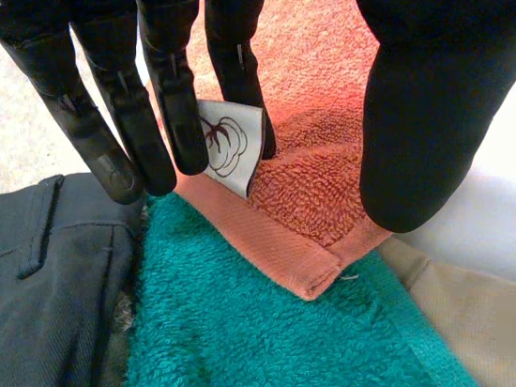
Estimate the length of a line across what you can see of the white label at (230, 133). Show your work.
True span: about 3.2 cm
Edges: (230, 102), (230, 189)
Span in the image = 189 - 102 = 87 px
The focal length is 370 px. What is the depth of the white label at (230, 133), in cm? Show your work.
Depth = focal length * true span / span in the image = 370 * 3.2 / 87 = 13.6 cm
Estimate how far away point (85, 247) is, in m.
0.138
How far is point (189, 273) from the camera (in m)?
0.133
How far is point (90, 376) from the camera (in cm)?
9.9
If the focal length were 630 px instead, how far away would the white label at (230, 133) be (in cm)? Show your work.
Depth = focal length * true span / span in the image = 630 * 3.2 / 87 = 23.2 cm
